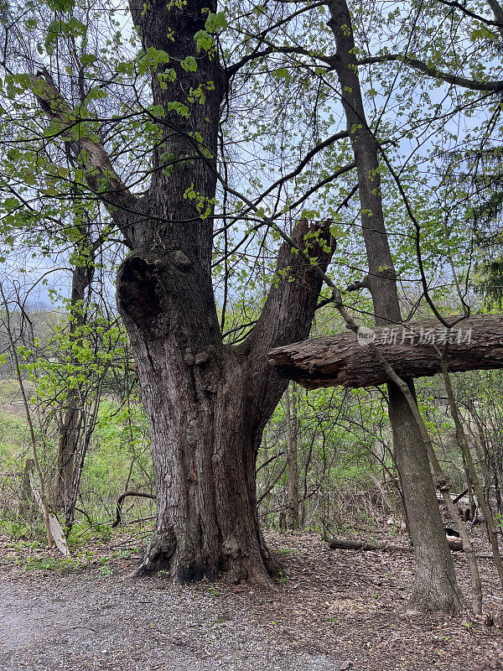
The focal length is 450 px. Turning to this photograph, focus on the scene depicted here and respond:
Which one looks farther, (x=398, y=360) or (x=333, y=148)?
(x=333, y=148)

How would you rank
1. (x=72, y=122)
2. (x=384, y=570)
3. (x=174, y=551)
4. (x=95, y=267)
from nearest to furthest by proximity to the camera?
1. (x=72, y=122)
2. (x=174, y=551)
3. (x=384, y=570)
4. (x=95, y=267)

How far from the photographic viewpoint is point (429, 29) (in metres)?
4.40

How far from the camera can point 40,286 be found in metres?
5.54

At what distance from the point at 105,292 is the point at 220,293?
60.0 inches

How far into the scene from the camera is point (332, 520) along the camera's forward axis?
760 centimetres

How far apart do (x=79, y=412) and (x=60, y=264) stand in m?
1.86

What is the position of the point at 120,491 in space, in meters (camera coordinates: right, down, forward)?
(-3.41, 4.05, 11.71)

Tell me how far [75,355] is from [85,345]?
0.55 ft

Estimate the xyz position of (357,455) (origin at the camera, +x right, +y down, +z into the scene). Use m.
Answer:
(1.88, 2.13, 7.97)

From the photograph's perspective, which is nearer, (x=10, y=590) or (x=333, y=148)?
(x=10, y=590)

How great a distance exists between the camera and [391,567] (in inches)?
186

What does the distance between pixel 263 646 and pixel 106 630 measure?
1.03 metres

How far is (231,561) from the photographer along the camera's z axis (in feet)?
12.3

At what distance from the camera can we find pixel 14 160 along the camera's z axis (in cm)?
308

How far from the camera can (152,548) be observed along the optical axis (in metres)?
3.87

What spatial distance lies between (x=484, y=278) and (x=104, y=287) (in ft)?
18.5

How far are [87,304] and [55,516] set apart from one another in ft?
8.27

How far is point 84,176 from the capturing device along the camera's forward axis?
12.4ft

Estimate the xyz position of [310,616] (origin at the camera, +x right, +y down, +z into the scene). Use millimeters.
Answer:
(436, 2067, 3318)

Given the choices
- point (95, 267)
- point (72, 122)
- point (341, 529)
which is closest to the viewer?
point (72, 122)

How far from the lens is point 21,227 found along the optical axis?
3340mm

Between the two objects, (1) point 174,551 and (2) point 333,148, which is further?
(2) point 333,148
